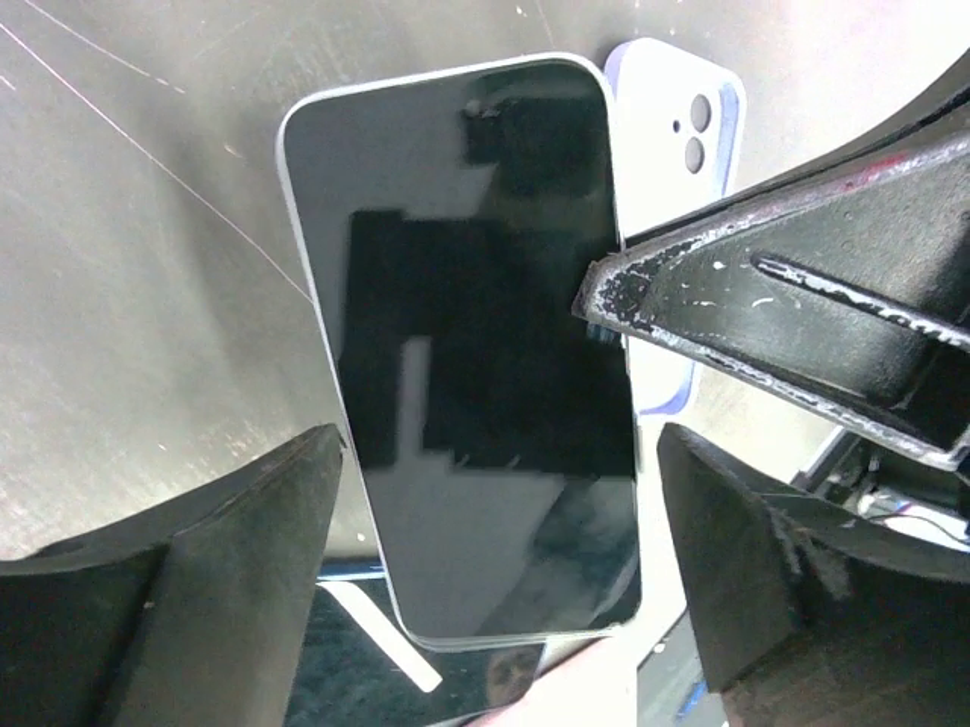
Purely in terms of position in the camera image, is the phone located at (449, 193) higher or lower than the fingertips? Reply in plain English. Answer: In the camera image, the phone located at (449, 193) appears higher than the fingertips.
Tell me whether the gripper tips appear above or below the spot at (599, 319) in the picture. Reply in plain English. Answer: In the picture, the gripper tips are below the spot at (599, 319).
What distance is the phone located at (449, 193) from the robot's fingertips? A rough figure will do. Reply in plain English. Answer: Measured at the fingertips, my distance to the phone located at (449, 193) is 6 cm.
